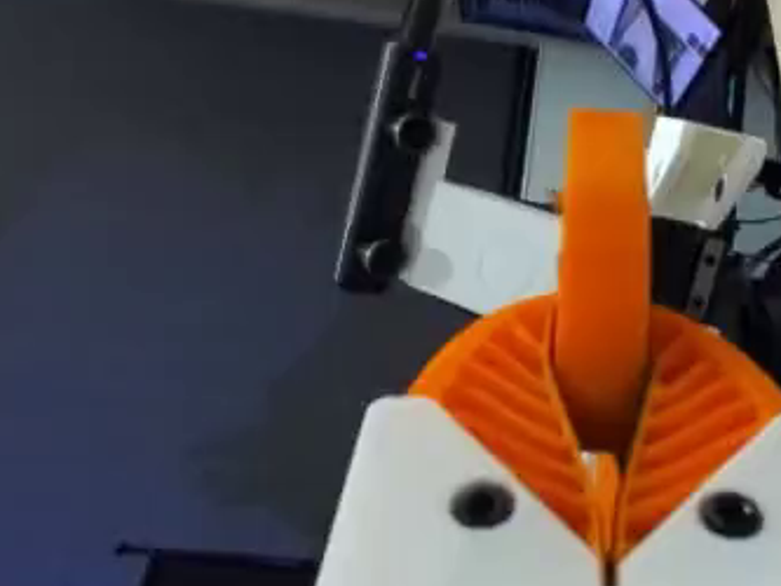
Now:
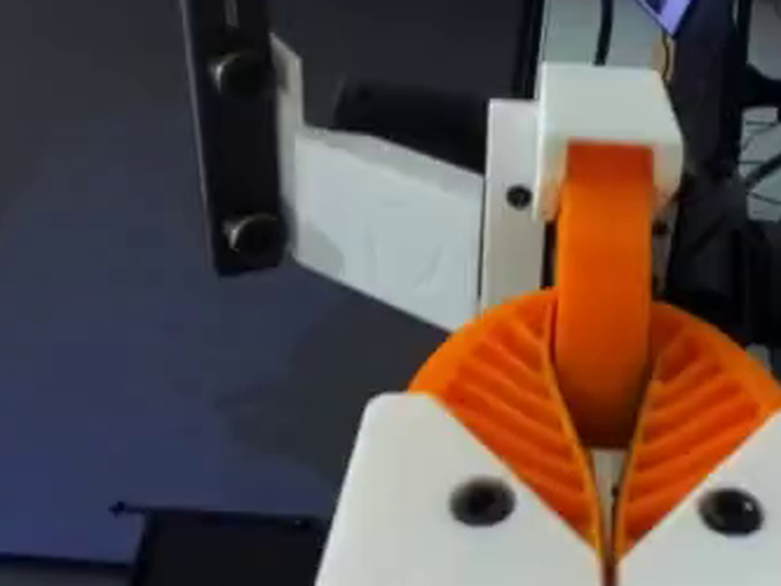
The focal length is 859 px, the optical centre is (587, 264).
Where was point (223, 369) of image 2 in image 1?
[222, 414]
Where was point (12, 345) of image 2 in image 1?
[15, 390]
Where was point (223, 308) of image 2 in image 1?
[224, 355]
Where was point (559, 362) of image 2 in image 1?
on the gripper
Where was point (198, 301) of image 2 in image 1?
[198, 348]
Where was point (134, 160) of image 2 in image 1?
[139, 210]
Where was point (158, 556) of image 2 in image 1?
out of view
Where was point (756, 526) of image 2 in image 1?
on the gripper
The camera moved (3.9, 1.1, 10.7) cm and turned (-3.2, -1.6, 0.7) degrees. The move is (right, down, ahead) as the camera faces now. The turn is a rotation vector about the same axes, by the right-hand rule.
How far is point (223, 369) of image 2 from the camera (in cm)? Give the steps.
Same point in image 1: (222, 414)
Lens distortion: small
Without the rotation = (222, 414) rotated by (3.2, 1.6, -0.7) degrees = (254, 368)
Parallax in x = 254 - 223 = 31 px
Pixels from centre = 254 - 587 = -333 px
Depth = (focal length × move right - pixels from centre × move ahead) / parallax = (859 × 3.9 - (-333) × 10.7) / 31 = (3350.1 - (-3563.1)) / 31 = 6913.2 / 31 = 223.0 cm
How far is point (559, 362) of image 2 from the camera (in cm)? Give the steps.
Same point in image 1: it moves with the camera, so can't triangulate
Depth ≈ 14.3 cm
